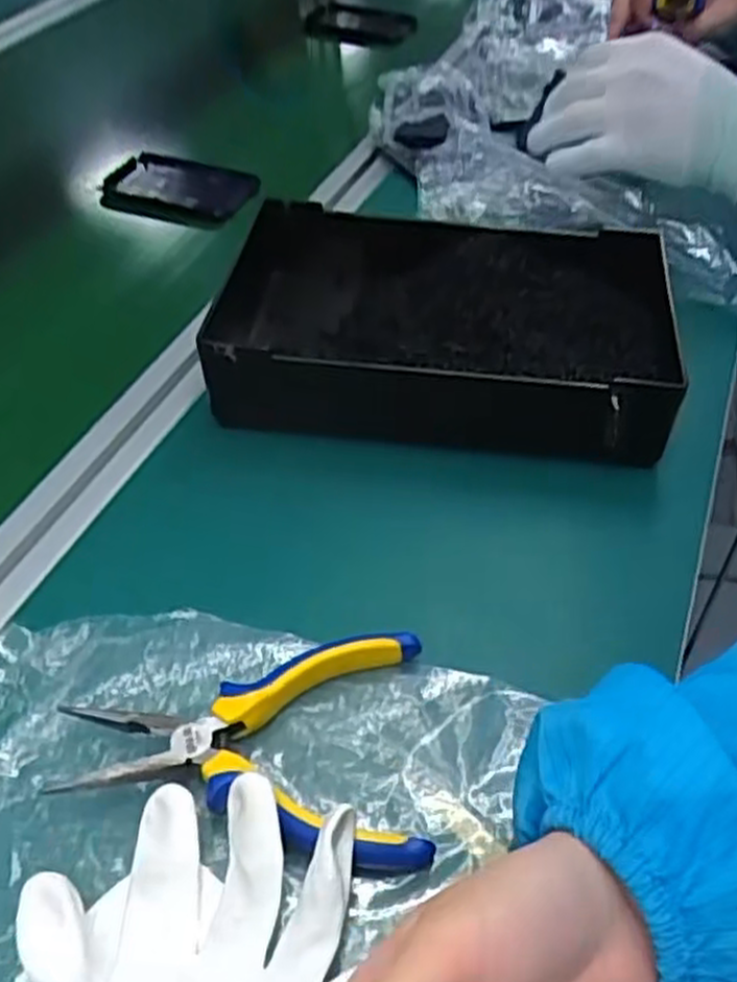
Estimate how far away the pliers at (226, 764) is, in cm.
33.8
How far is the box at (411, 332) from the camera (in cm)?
51.0
